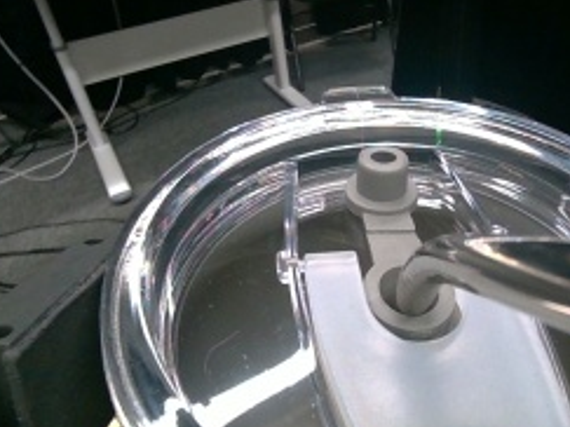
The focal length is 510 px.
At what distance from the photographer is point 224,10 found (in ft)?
6.183

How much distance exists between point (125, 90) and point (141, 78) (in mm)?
82

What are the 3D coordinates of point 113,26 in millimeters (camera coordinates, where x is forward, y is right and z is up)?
(1802, -568, 629)

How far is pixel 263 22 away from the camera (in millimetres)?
1975

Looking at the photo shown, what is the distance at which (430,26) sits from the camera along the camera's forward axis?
145.2 cm

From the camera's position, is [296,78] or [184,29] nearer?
[184,29]

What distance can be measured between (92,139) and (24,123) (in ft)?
1.041

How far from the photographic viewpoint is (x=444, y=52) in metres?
1.452

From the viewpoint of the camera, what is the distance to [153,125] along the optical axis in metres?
2.072

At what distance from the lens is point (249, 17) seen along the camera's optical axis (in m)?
1.939

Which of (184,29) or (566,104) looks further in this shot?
(184,29)

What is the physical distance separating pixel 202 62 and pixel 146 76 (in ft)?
0.791

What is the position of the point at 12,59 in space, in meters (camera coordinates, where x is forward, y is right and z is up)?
(1.834, -0.903, 0.516)

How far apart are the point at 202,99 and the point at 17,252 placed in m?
0.950

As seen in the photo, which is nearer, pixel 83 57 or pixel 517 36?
pixel 517 36

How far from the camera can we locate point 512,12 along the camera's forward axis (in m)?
1.264

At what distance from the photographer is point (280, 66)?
202.7 centimetres

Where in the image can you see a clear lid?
(381, 324)
